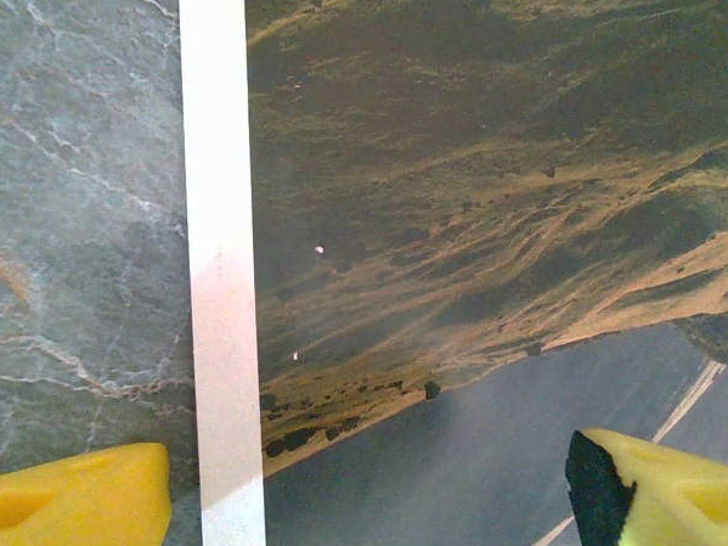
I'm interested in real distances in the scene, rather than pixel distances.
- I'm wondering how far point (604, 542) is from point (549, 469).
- roughly 4.3 centimetres
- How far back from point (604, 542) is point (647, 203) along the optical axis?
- Depth difference is 5.5 centimetres.
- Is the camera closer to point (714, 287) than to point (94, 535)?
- No.
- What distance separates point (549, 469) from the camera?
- About 12.1 centimetres from the camera.
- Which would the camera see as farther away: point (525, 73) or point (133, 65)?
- Point (525, 73) is deeper.
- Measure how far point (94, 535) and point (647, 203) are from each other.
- approx 14.7 centimetres
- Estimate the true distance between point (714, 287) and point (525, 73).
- 9.0 centimetres
